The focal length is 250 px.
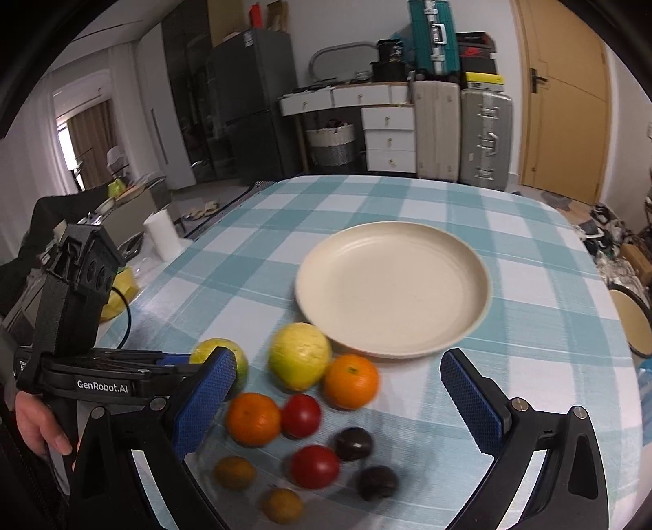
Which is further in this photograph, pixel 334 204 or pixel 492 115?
pixel 492 115

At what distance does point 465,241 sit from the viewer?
0.312 meters

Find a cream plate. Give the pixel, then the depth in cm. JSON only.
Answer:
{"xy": [393, 288], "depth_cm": 26.0}

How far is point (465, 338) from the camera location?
0.657 ft

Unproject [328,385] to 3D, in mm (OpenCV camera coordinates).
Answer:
(-6, 69, 158)

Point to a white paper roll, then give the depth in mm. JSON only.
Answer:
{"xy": [163, 237], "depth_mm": 502}

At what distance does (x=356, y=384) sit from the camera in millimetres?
150

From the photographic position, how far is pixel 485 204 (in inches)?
15.44

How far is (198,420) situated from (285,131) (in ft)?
7.263

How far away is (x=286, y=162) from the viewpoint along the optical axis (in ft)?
6.272

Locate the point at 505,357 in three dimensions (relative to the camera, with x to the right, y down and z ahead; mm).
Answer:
(148, 67, 179)

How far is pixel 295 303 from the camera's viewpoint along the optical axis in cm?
26.7

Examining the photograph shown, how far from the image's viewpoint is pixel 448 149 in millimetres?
1396

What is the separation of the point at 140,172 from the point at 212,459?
3.524m

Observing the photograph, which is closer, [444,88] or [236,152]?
[444,88]

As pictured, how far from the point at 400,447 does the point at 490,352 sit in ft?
0.374

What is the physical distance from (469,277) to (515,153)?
2.237 metres

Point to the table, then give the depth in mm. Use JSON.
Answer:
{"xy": [530, 265], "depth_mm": 258}

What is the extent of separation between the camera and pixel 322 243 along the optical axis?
31.6 cm

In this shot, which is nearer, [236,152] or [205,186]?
[236,152]
